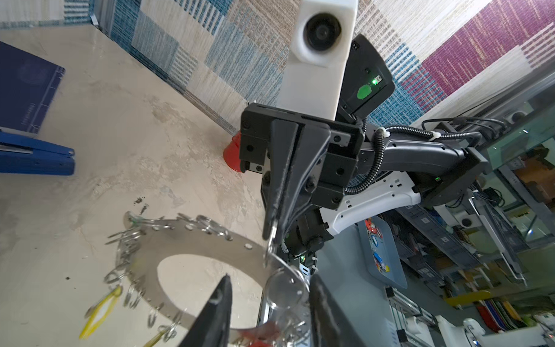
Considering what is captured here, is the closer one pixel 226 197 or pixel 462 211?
pixel 226 197

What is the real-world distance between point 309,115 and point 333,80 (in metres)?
0.03

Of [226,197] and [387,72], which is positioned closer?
[387,72]

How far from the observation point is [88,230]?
310 mm

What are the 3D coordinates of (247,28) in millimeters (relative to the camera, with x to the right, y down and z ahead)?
(-86, -380, 555)

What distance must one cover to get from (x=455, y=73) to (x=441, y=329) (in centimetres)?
86.9

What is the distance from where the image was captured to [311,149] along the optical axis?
13.8 centimetres

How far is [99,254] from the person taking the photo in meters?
0.30

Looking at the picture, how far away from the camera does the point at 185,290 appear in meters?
0.35

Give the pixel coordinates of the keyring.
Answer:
[196,243]

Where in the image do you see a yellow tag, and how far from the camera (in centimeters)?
[99,307], 26.7 centimeters

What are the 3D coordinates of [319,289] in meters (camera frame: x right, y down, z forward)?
(0.016, 0.043, 0.082)

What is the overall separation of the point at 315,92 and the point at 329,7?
0.166 ft

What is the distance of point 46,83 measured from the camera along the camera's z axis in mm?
372

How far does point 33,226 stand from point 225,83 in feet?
1.78

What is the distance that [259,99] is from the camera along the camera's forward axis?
2.195ft

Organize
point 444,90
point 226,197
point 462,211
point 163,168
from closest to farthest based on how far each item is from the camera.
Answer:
1. point 163,168
2. point 226,197
3. point 444,90
4. point 462,211

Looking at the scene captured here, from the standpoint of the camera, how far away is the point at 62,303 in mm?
256

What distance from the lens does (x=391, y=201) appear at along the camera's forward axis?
41.8 cm
